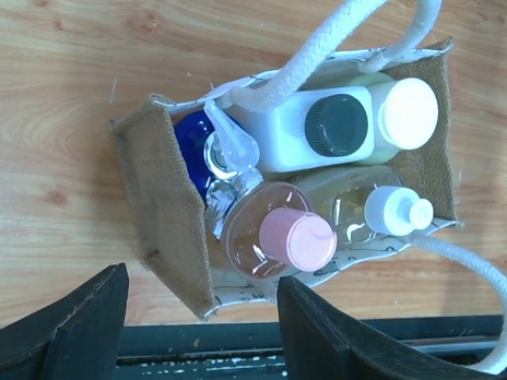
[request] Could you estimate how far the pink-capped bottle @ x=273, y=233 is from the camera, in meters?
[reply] 0.225 m
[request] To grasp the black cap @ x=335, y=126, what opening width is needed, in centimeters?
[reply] 3.7 cm
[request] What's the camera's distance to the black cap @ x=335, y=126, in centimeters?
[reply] 23.9 cm
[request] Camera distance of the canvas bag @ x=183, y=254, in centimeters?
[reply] 28.7 cm
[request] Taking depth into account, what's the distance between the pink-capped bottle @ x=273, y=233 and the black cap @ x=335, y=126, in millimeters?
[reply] 72 mm
